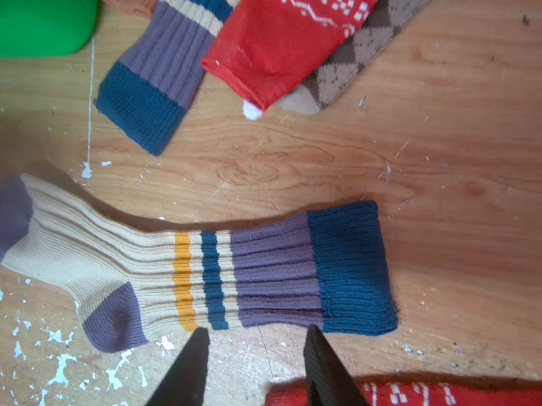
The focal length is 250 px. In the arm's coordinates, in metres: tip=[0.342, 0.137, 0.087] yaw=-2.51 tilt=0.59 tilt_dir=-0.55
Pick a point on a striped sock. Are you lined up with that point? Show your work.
Striped sock: at (300, 271)
Where the gripper would land: (285, 291)
Gap right in the picture ≈ 0.009 m
Gap up in the picture ≈ 0.013 m
Picture right, in the arm's axes = (cos(yaw), sin(yaw)) = (cos(-2.51), sin(-2.51)) = (-0.807, -0.590)
Picture up, in the arm's axes = (-sin(yaw), cos(yaw)) = (0.590, -0.807)
Move = gap right * picture right + gap up * picture up = 0.009 * (-0.807, -0.590) + 0.013 * (0.590, -0.807) = (0.000, -0.016) m
Goal = tip + move = (0.342, 0.137) + (0.000, -0.016) = (0.342, 0.121) m
Distance to move = sqrt(0.000^2 + (-0.016)^2) = 0.016 m
Lined up (within 0.02 m)? 0.016 < 0.02, so yes
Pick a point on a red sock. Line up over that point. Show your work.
Red sock: at (288, 25)
Where the gripper would land: (285, 291)
Gap right in the picture ≈ 0.004 m
Gap up in the picture ≈ 0.161 m
Picture right, in the arm's axes = (cos(yaw), sin(yaw)) = (cos(-2.51), sin(-2.51)) = (-0.807, -0.590)
Picture up, in the arm's axes = (-sin(yaw), cos(yaw)) = (0.590, -0.807)
Move = gap right * picture right + gap up * picture up = 0.004 * (-0.807, -0.590) + 0.161 * (0.590, -0.807) = (0.092, -0.132) m
Goal = tip + move = (0.342, 0.137) + (0.092, -0.132) = (0.434, 0.005) m
Distance to move = sqrt(0.092^2 + (-0.132)^2) = 0.161 m
Lined up before moving (within 0.02 m)? 0.161 >= 0.02, so no
